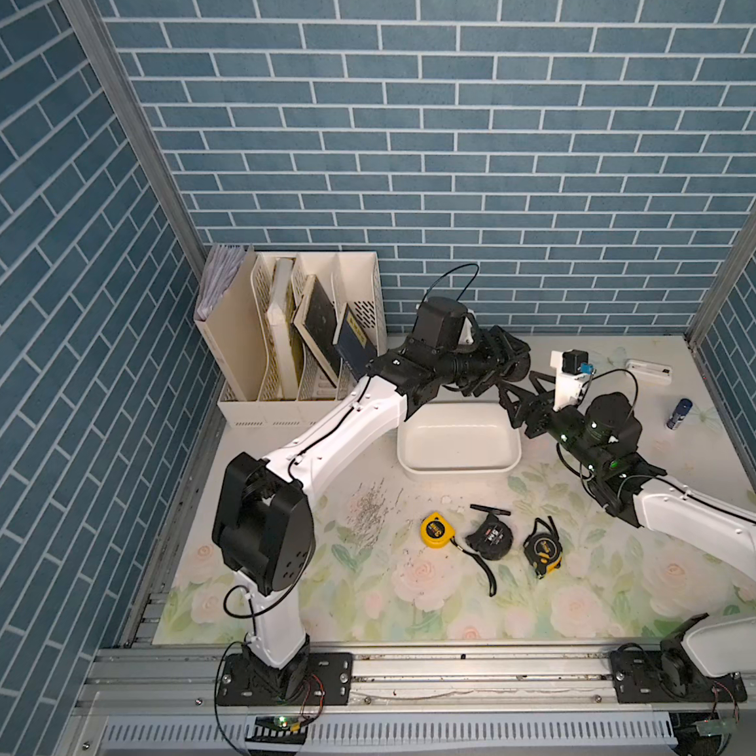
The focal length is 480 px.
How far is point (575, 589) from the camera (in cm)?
84.6
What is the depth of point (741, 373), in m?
1.098
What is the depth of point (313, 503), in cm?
50.5
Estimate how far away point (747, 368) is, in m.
1.069
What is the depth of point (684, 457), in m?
1.022
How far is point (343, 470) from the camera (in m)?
0.551
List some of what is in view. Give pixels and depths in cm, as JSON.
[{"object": "black worn-page book", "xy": [314, 322], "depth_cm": 100.4}]
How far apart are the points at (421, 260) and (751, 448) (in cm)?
84.8
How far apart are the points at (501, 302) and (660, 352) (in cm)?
42.7
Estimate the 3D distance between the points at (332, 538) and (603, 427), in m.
0.553
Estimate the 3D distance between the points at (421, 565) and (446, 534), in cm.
7.0
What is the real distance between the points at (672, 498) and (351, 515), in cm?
58.7
